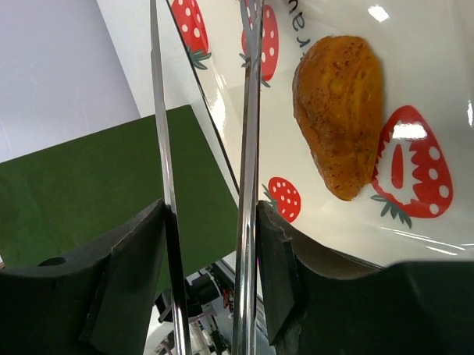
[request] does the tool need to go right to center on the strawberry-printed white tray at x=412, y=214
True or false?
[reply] true
